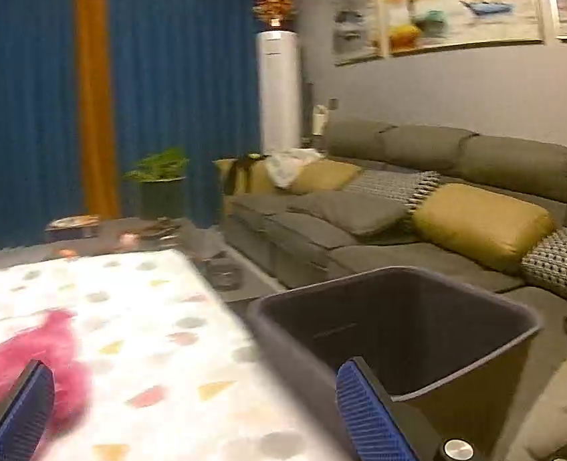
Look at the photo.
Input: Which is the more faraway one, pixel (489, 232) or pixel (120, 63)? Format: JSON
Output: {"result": "pixel (120, 63)"}
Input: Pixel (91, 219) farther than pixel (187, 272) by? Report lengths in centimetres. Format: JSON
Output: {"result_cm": 120}
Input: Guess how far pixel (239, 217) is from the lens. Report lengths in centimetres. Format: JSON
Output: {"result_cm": 268}
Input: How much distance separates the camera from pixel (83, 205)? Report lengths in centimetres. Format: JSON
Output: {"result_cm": 306}
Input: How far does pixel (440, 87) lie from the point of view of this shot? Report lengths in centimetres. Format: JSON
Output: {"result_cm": 227}
